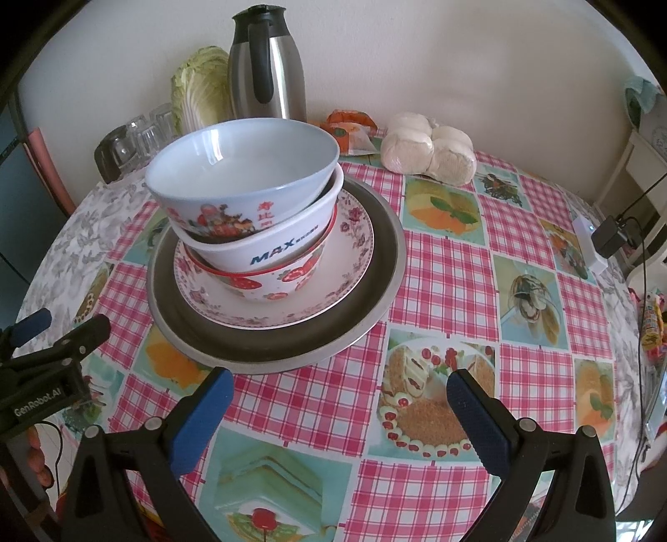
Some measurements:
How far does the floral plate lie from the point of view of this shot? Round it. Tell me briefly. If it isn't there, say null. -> Maybe 22 centimetres.
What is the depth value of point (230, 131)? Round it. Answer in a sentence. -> It's about 15 centimetres away.
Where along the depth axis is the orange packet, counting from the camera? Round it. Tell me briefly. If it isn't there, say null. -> Close to 35 centimetres.
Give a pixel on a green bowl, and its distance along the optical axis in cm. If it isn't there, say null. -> null
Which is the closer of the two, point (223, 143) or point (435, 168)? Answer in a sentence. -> Point (223, 143) is closer.
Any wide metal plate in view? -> yes
